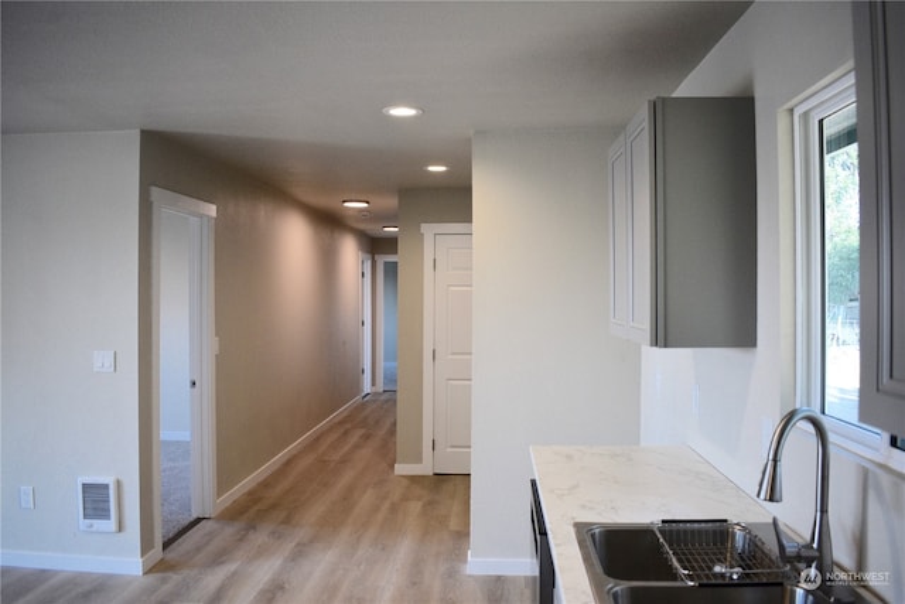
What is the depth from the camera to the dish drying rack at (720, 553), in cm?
155.3
